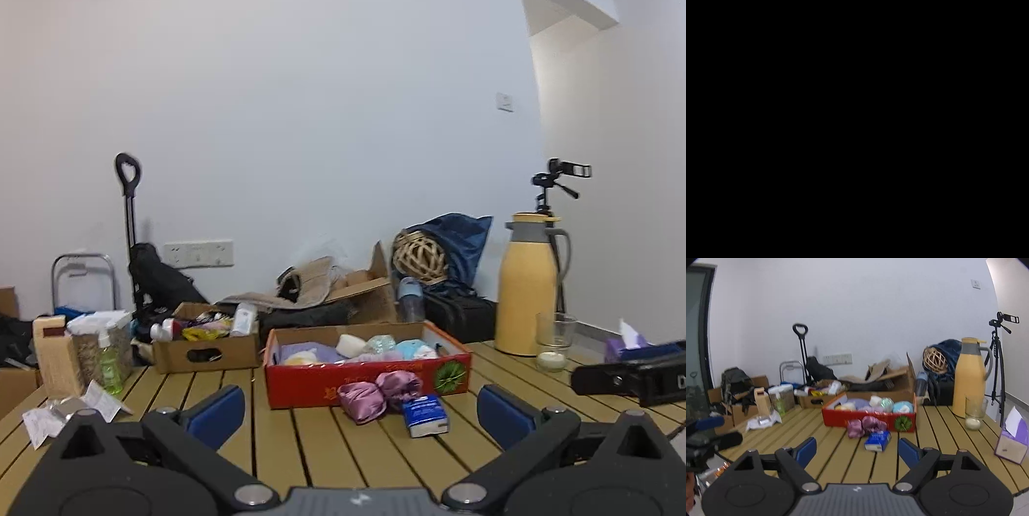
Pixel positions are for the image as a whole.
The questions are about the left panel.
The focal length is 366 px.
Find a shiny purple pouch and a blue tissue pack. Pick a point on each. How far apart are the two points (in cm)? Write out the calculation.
Shiny purple pouch: at (376, 399), depth: about 49.9 cm
Blue tissue pack: at (426, 415), depth: about 47.3 cm
Difference across the image: about 6.8 cm
Depth difference = 49.9 - 47.3 = 2.6 cm
Straight-line distance = sqrt(difference across the image^2 + depth difference^2) = sqrt(6.8^2 + 2.6^2) = 7.3 cm
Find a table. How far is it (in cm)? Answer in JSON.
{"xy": [315, 452], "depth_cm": 42.2}
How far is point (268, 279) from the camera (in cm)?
128.6
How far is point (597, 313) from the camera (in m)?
2.25
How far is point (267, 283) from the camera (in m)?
1.29
